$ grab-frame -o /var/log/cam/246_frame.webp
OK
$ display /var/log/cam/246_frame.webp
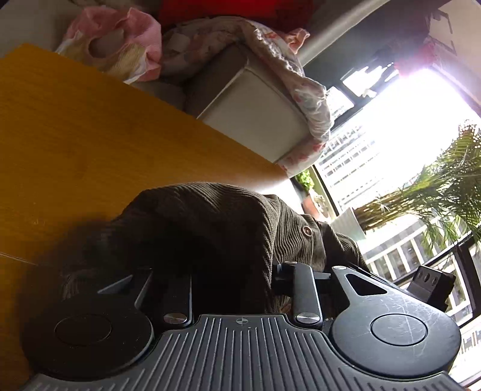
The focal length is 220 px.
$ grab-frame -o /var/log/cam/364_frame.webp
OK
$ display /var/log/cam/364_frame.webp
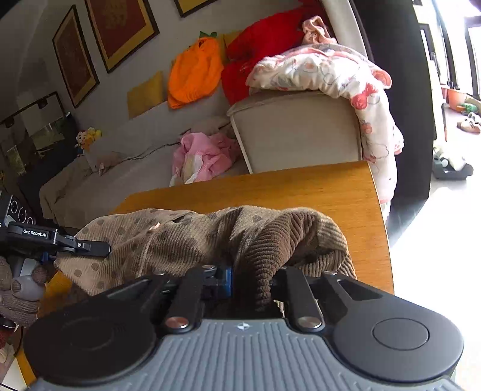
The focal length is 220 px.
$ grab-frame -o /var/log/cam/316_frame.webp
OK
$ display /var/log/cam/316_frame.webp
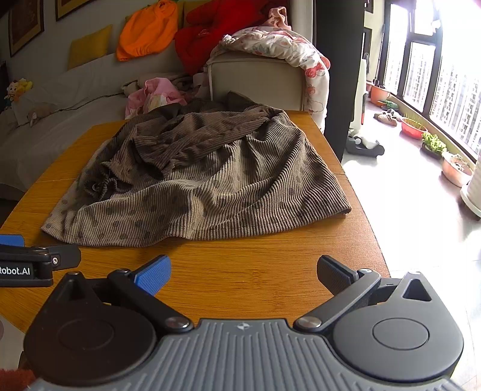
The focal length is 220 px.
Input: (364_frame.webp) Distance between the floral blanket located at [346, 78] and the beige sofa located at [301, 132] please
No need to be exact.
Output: 13 centimeters.
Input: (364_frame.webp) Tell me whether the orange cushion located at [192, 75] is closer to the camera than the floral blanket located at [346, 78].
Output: No.
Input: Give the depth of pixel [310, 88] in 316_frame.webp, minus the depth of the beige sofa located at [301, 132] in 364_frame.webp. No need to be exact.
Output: 8 centimeters.
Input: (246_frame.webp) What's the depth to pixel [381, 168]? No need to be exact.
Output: 209 centimeters.
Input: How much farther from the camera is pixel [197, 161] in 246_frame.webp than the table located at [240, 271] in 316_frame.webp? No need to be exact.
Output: 10 centimeters.
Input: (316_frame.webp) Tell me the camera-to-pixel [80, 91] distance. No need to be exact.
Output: 104 centimeters.
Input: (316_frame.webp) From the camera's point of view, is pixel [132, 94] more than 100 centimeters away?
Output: No.
